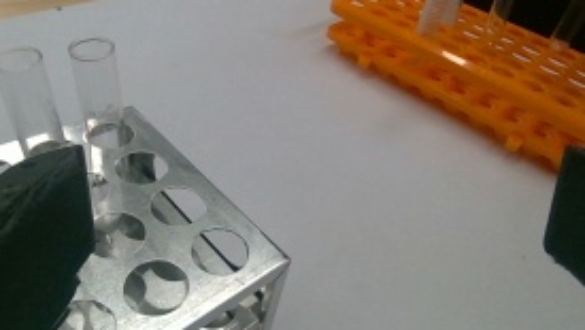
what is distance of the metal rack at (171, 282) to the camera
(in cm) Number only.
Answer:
14.0
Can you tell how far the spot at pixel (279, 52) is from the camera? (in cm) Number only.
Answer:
41.3
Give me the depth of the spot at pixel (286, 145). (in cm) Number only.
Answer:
31.4
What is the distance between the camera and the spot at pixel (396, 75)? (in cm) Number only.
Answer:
39.0
